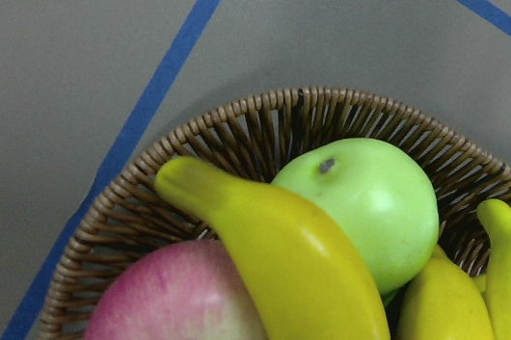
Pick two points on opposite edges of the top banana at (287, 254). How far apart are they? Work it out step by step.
Actual size: about 3.3 cm
Opposite edges: (246, 284), (333, 222)
Apparent size = sqrt((333 - 246)^2 + (284 - 222)^2) = 107 px
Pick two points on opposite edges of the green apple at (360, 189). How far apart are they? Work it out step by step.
Actual size: about 6.4 cm
Opposite edges: (318, 147), (428, 258)
Apparent size = sqrt((428 - 318)^2 + (258 - 147)^2) = 156 px
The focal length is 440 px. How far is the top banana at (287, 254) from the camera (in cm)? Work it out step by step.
Depth = focal length * actual size / apparent size = 440 * 3.3 / 107 = 13.6 cm
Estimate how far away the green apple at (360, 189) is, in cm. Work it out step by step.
Depth = focal length * actual size / apparent size = 440 * 6.4 / 156 = 18.1 cm
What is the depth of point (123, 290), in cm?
16.5
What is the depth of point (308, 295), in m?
0.130
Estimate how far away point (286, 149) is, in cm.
21.5
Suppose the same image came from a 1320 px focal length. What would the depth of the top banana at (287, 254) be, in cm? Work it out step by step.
Depth = focal length * actual size / apparent size = 1320 * 3.3 / 107 = 40.7 cm
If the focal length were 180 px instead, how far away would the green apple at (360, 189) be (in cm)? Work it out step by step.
Depth = focal length * actual size / apparent size = 180 * 6.4 / 156 = 7.4 cm
